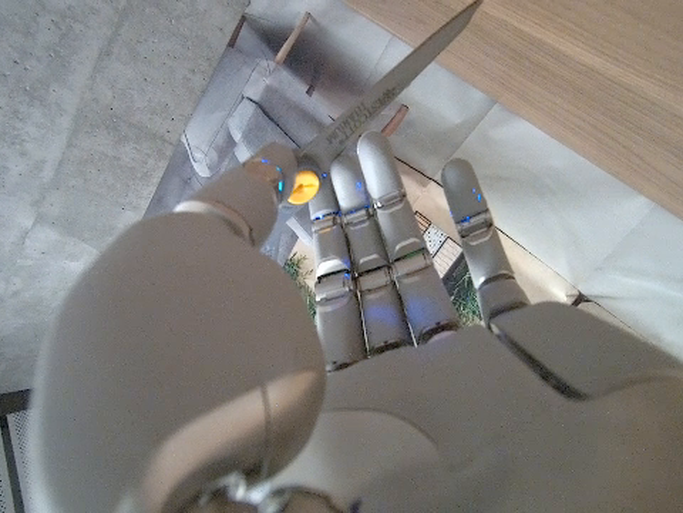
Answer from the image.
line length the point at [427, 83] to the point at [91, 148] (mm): 799
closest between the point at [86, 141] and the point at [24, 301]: point at [86, 141]
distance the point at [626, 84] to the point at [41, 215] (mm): 1135
